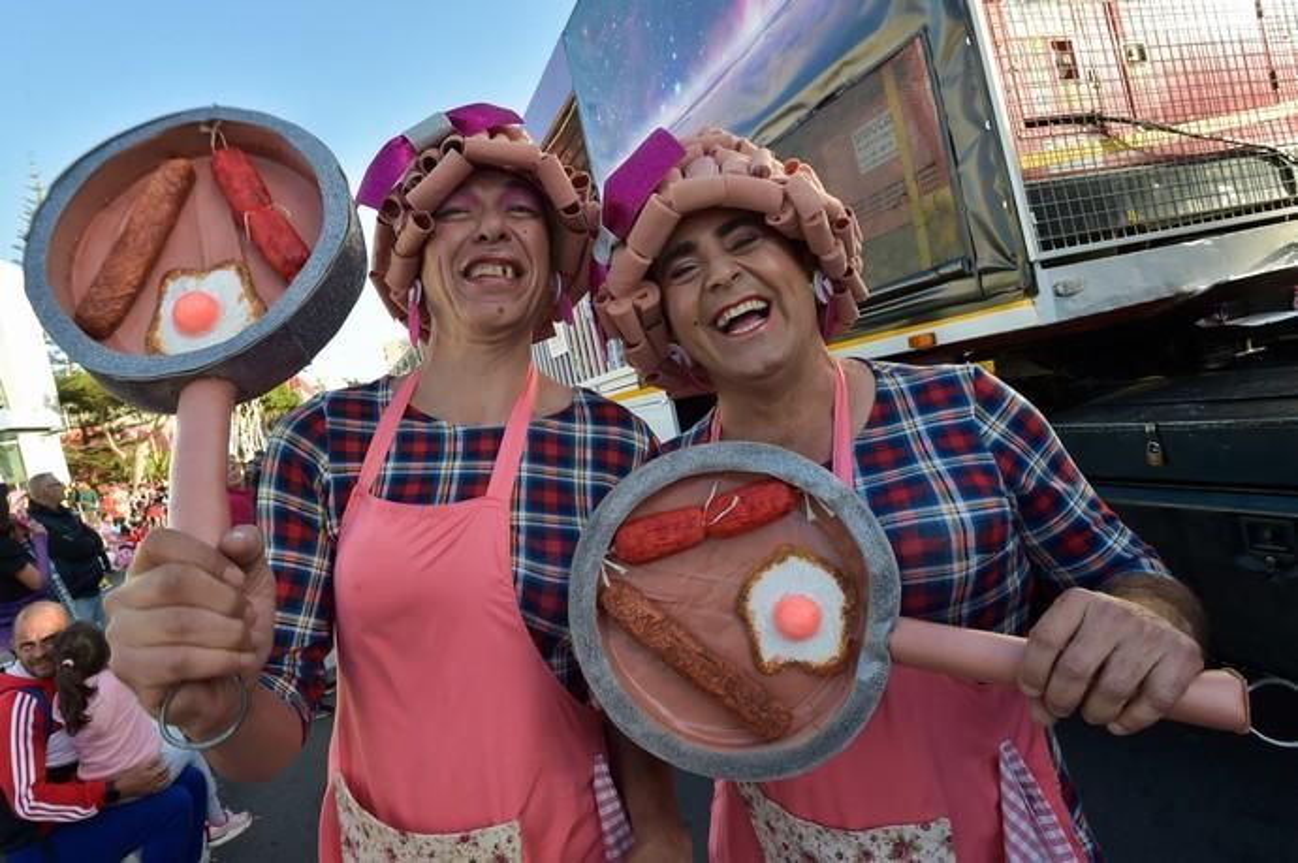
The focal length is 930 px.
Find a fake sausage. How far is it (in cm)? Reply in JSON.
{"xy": [695, 660], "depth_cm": 64.9}
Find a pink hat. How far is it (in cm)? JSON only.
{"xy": [696, 190], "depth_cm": 74.9}
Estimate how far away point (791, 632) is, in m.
0.650
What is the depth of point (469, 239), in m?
0.787
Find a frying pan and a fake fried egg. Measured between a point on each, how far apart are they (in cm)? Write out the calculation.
Frying pan: pixel (727, 634), depth ≈ 66.9 cm
Fake fried egg: pixel (798, 613), depth ≈ 64.8 cm
Gap in the image plane ≈ 5.2 cm
Depth gap = 66.9 - 64.8 = 2.1 cm
Distance = √(gap in the image plane² + depth gap²) = √(5.2² + 2.1²) = 5.6 cm
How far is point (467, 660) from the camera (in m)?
0.695
